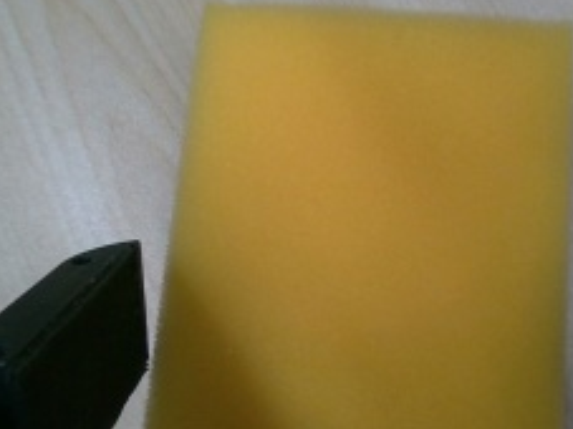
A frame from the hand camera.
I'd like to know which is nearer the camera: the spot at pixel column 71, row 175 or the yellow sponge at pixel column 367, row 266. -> yellow sponge at pixel column 367, row 266
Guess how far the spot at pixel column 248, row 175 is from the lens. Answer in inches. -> 4.0
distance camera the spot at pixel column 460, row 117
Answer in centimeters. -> 9.9
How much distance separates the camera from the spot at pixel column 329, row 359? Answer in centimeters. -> 9.5
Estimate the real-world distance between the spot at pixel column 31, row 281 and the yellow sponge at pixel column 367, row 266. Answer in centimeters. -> 8.4
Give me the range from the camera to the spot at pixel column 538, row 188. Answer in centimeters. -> 9.6
